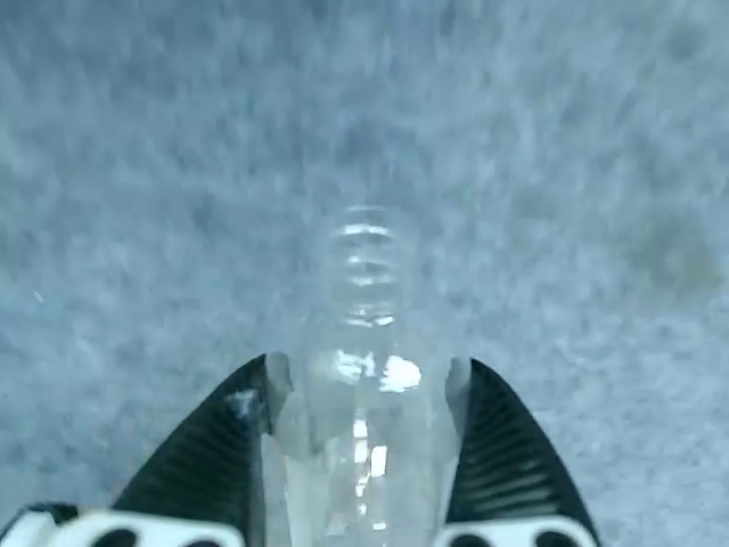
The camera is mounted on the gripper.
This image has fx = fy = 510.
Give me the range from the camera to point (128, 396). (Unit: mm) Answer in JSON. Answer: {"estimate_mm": 164}
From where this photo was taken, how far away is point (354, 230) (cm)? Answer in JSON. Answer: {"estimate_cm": 13.6}
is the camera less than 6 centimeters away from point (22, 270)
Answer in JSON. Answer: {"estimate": false}
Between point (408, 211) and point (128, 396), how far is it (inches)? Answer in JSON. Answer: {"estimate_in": 4.3}
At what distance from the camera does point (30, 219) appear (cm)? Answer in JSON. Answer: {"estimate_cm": 14.0}
